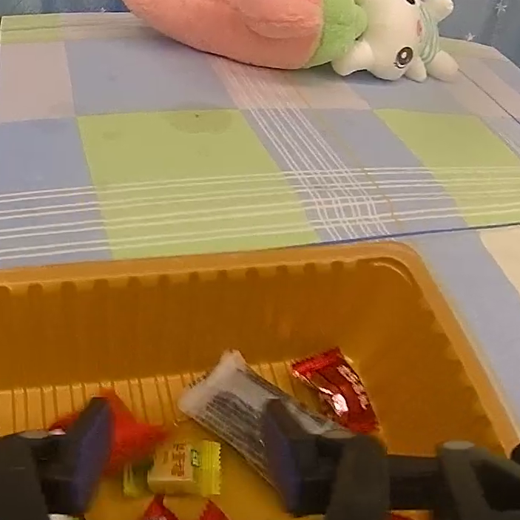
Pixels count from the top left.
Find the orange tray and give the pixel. (173, 281)
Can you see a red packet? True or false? True
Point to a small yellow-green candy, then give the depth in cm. (177, 467), 24.6 cm
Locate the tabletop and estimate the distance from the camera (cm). (203, 177), 41.5 cm
